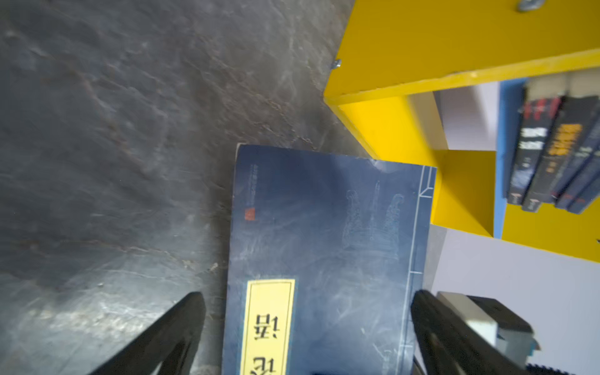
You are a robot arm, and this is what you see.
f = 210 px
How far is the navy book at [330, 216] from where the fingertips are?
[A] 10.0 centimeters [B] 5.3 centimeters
B
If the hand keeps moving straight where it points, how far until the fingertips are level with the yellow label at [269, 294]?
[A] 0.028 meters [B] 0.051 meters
A
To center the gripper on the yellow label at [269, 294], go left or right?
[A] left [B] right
A
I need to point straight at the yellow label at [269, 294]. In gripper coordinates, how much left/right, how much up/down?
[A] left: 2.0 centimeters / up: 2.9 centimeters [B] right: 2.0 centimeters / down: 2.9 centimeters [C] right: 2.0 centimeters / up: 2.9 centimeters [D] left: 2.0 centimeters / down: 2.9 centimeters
D
